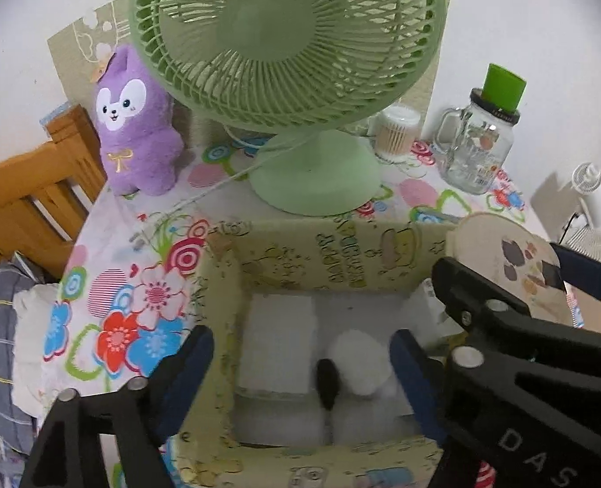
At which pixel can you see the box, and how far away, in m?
[310,253], 0.188 m

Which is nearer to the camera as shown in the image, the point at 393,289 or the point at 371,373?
the point at 371,373

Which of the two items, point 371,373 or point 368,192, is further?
point 368,192

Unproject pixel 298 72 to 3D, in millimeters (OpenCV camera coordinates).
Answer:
(-1, -108, 144)

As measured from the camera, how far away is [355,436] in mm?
166

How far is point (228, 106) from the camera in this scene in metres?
0.176

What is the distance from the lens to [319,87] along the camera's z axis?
0.154 metres

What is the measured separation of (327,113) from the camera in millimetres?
184

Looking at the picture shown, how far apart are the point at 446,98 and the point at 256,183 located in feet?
1.133

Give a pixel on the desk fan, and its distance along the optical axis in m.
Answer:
(288, 38), 0.121 m

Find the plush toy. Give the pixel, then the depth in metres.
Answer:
(138,126), 0.269 metres

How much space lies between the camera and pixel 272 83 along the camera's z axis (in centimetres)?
15.4

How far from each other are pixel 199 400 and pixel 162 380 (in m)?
0.062

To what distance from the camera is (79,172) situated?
35.1 cm

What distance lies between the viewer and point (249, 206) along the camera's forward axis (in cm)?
31.9

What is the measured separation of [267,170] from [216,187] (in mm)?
72

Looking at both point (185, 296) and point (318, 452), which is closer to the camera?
point (318, 452)

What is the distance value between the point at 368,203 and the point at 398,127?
11.8 cm

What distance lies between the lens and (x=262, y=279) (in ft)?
0.699

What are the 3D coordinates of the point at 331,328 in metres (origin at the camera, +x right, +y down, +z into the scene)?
(0.026, 0.072, 0.220)
